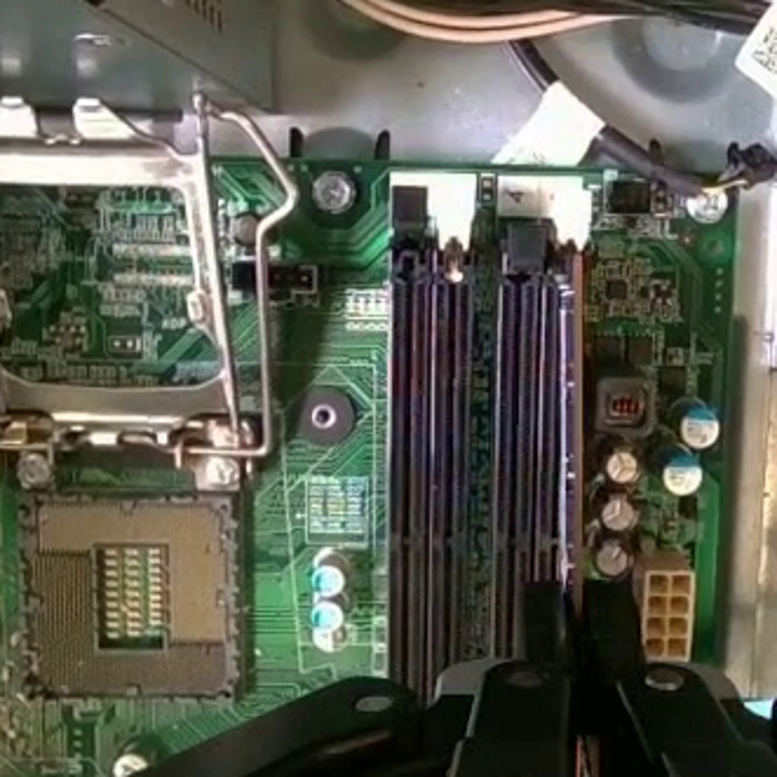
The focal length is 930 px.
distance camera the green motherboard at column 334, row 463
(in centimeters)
About 18.3 cm
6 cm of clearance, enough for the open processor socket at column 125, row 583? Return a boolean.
True
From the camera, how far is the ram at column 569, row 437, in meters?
About 0.175 m
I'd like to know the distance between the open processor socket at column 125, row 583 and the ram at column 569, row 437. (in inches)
About 3.6 in
